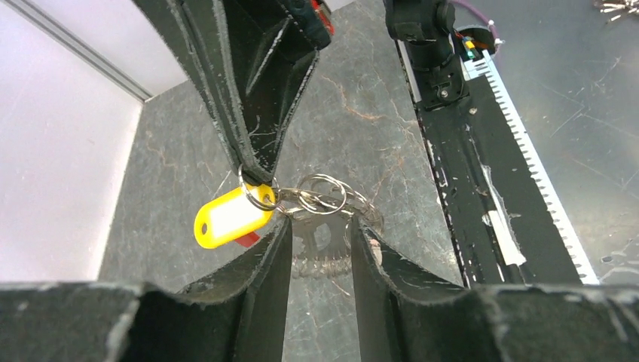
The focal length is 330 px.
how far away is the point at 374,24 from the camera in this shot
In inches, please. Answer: 26.1
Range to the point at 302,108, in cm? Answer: 64.4
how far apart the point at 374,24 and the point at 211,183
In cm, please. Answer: 46.3
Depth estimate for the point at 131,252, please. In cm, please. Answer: 66.8
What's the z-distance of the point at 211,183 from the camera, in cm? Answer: 65.7
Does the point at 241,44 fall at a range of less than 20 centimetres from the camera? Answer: yes
